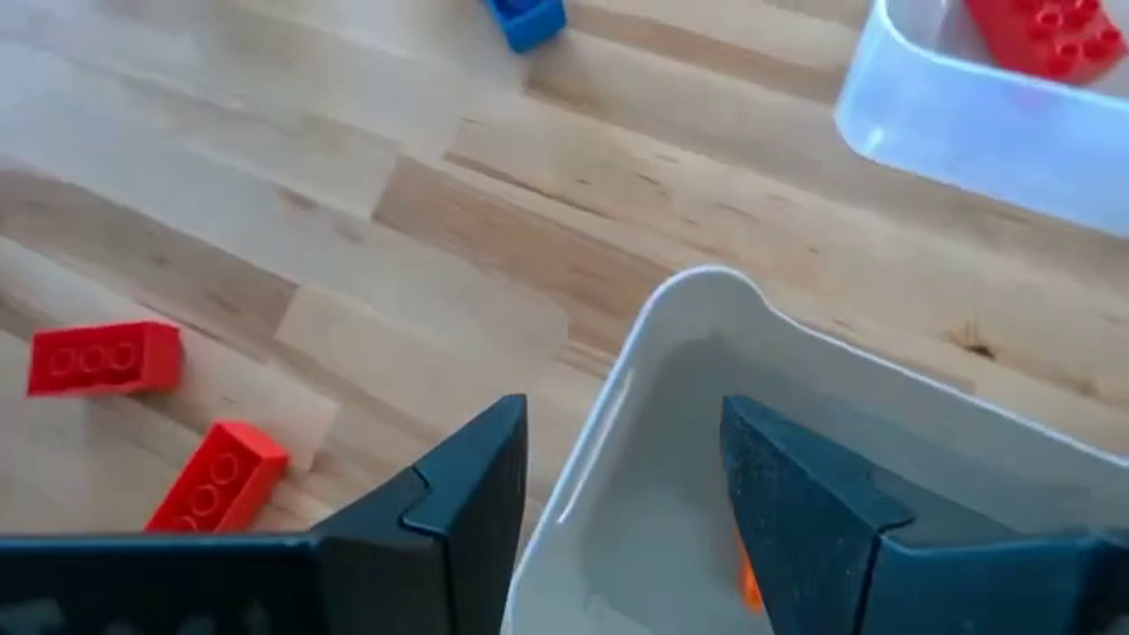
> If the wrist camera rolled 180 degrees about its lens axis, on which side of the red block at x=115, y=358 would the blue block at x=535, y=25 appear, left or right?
left
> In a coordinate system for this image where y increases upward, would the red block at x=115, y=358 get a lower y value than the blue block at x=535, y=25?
yes
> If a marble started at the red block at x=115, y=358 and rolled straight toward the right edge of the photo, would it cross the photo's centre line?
yes
